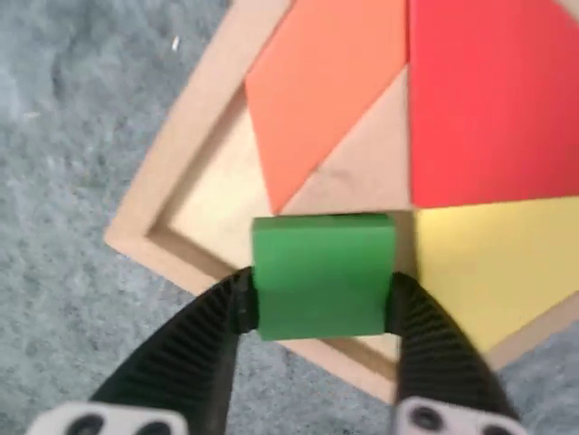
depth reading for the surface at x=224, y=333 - 9.7cm
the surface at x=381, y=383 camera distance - 13.9cm
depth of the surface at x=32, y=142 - 11.3cm
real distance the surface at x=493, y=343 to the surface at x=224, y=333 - 8.7cm
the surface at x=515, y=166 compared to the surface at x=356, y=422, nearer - the surface at x=515, y=166
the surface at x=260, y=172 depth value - 11.3cm
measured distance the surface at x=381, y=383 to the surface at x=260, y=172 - 8.3cm
